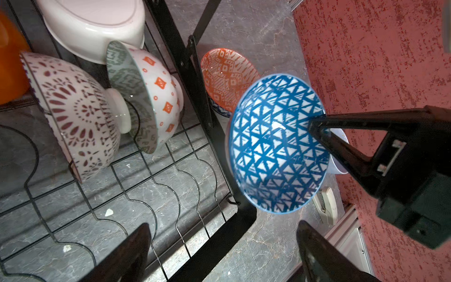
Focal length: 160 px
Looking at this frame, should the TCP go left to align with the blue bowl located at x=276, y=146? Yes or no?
No.
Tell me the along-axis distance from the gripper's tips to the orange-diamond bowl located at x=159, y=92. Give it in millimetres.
90 mm.
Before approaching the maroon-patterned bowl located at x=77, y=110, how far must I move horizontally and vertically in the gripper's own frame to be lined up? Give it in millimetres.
Left 108 mm, up 53 mm.
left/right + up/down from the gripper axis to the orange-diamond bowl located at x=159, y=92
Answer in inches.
Left 2.3 in, up 2.3 in.
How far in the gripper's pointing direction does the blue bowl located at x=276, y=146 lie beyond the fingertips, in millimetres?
103 mm.
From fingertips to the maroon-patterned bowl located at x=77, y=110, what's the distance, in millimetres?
133 mm.
